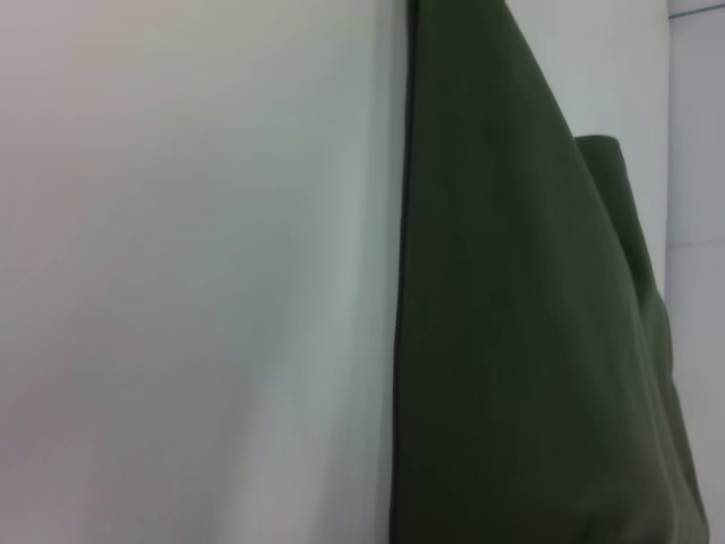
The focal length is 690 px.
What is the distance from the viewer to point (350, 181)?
0.576ft

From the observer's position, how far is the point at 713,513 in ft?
2.343

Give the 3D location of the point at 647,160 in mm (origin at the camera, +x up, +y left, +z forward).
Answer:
(120, -302, 719)

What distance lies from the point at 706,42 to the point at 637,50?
0.378 meters

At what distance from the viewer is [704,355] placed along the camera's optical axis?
2.595 ft

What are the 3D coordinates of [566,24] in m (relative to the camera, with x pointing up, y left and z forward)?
(0.149, -0.125, 0.411)

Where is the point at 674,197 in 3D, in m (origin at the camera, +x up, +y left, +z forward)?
(0.101, -0.411, 0.896)

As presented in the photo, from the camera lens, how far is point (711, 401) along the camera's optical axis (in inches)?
30.08

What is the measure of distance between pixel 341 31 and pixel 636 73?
58.4 cm

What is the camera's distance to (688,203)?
0.883 meters

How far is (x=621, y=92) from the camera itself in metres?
0.587

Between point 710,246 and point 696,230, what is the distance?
0.094 ft

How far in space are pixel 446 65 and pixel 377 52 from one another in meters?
0.035

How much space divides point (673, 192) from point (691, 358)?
9.08 inches

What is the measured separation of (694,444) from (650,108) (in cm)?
37.0

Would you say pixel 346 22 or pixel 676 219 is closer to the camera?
pixel 346 22

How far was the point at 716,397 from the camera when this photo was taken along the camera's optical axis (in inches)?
30.07

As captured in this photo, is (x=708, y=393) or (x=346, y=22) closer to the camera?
(x=346, y=22)

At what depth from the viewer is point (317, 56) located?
164mm

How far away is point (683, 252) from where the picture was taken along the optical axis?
2.816 ft
